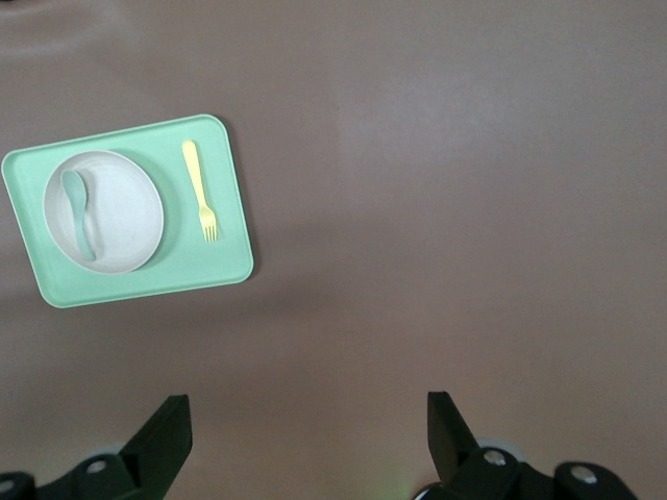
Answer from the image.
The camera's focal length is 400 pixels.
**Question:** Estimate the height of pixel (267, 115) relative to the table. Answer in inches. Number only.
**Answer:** 0.0

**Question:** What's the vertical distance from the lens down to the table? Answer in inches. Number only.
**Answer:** 24.6

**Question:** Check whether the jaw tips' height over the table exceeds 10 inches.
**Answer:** Yes

